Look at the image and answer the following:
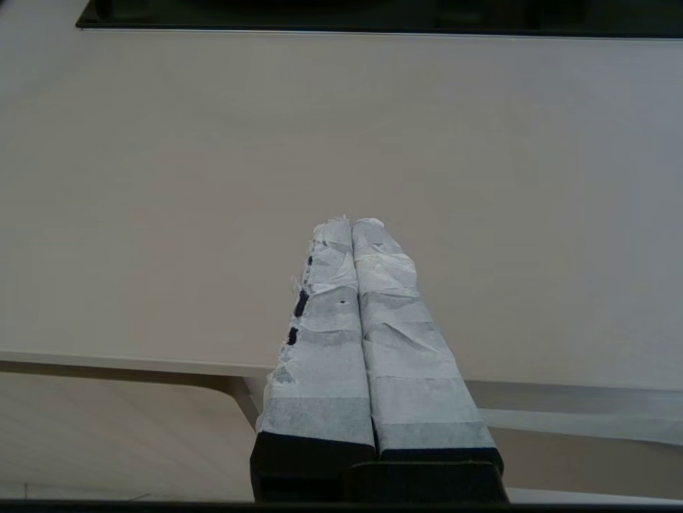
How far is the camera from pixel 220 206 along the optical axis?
0.284m

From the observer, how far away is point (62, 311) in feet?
0.798

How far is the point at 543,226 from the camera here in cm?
28.1

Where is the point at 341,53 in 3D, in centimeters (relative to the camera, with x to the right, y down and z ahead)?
(0.0, -16.0, 36.6)

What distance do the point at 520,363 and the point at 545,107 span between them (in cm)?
19.5

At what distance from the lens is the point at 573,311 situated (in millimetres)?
252

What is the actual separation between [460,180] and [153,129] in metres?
0.213

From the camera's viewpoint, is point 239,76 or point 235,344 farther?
point 239,76

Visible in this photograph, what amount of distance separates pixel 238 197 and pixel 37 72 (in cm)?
21.5

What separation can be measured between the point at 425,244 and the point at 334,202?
0.061 m

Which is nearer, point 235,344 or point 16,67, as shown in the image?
point 235,344

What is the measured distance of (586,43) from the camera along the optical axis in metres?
0.375

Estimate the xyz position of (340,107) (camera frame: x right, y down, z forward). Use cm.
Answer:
(-0.1, -10.6, 33.3)

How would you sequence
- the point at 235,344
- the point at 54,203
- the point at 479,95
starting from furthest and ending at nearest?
1. the point at 479,95
2. the point at 54,203
3. the point at 235,344

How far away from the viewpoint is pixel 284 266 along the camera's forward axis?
262 mm

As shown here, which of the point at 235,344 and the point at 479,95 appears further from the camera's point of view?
the point at 479,95

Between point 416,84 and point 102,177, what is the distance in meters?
0.232

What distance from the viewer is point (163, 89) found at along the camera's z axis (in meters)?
0.341

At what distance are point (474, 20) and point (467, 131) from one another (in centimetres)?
12.5

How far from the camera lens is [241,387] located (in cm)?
23.2

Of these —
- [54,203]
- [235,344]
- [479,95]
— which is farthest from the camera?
[479,95]

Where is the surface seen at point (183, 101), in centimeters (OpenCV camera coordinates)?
(-11.7, -11.4, 33.4)

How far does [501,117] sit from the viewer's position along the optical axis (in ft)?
1.080
